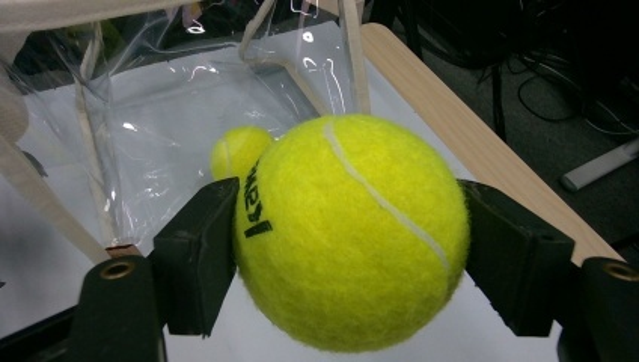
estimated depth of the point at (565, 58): 157cm
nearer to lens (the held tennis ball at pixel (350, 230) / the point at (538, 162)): the held tennis ball at pixel (350, 230)
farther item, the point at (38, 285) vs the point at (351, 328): the point at (38, 285)
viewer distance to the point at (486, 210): 8cm
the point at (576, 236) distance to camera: 36cm
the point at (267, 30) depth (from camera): 39cm
